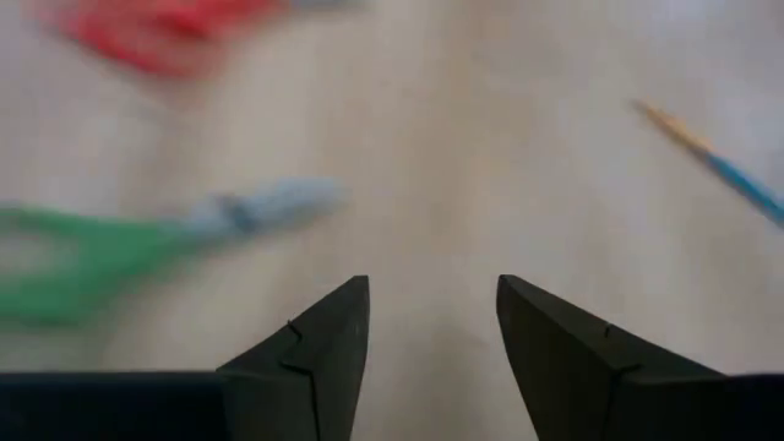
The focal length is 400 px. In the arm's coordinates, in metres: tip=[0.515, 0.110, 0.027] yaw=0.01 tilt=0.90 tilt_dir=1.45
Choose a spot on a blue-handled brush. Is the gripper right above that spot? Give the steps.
Blue-handled brush: pixel (736, 178)
Spot straight below the gripper: (423, 305)
Error right in the picture ≈ 0.143 m
Error up in the picture ≈ 0.065 m
Picture right, in the arm's axes = (cos(yaw), sin(yaw)) = (cos(0.01), sin(0.01)) = (1.000, 0.010)
Picture up, in the arm's axes = (-sin(yaw), cos(yaw)) = (-0.010, 1.000)
Move = error right · picture right + error up · picture up = 0.143 · (1.000, 0.010) + 0.065 · (-0.010, 1.000) = (0.142, 0.066) m
Goal = tip + move = (0.515, 0.110) + (0.142, 0.066) = (0.657, 0.176) m
Distance to move = √(0.142² + 0.066²) = 0.157 m
Lined up (within 0.02 m)? 0.157 ≥ 0.02, so no
